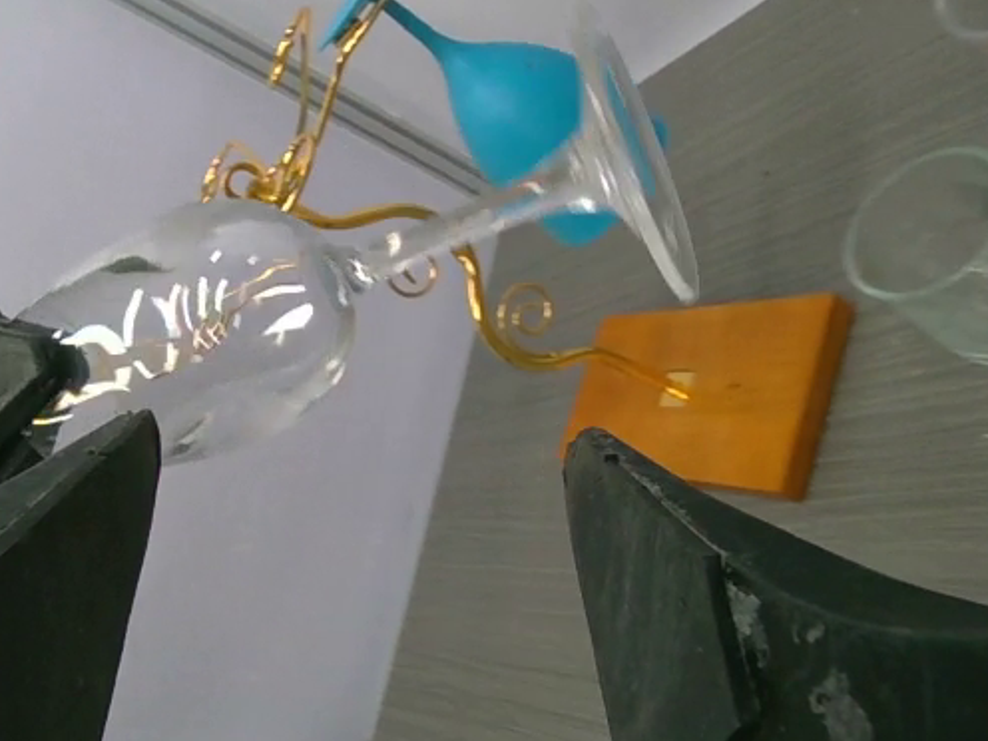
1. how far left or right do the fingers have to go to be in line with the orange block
Estimate: 23.3 centimetres right.
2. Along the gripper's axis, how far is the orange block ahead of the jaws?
About 24.8 centimetres, forward only.
